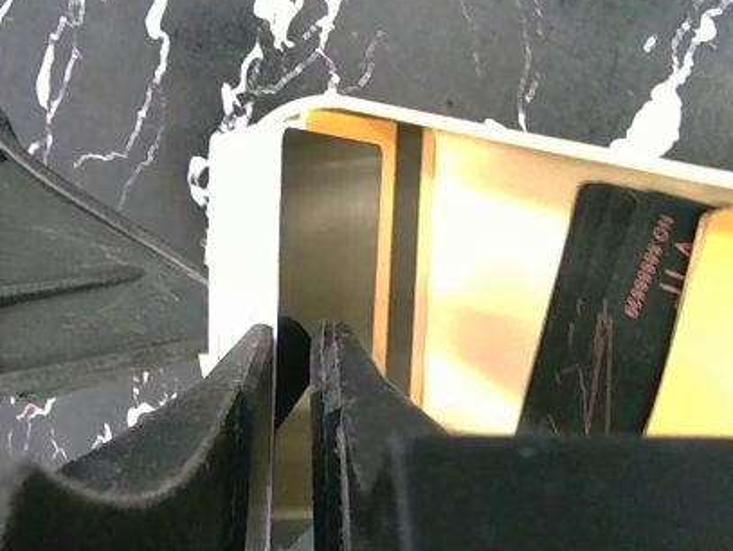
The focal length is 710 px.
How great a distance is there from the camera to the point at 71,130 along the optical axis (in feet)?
0.943

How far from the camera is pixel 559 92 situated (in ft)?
0.605

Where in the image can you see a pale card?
[242,231]

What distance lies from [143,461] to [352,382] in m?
0.039

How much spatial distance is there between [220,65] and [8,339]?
119mm

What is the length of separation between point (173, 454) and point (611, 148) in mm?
141

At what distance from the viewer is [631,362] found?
0.562 feet

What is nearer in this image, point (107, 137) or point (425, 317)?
point (425, 317)

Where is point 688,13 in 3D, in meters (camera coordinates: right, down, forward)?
(0.075, -0.061, 0.167)

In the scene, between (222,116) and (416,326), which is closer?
(416,326)

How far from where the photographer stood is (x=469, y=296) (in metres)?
0.198

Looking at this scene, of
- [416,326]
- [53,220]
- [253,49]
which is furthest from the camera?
[253,49]

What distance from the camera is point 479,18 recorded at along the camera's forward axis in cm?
19.3

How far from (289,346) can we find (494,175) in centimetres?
7.6

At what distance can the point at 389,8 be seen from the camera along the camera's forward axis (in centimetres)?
20.6

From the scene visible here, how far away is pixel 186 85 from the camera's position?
25.1 centimetres

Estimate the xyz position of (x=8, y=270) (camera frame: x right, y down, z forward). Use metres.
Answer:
(-0.090, -0.001, 0.174)

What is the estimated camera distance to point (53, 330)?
0.575 ft
